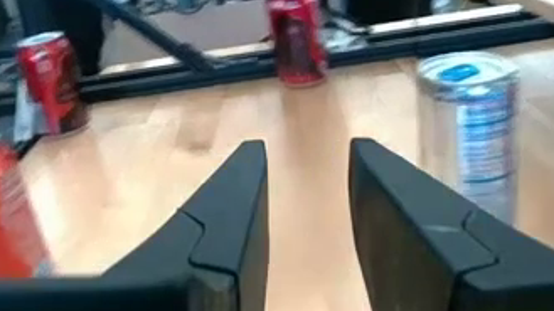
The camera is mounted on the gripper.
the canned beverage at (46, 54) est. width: 59 mm
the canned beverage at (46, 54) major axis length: 125 mm
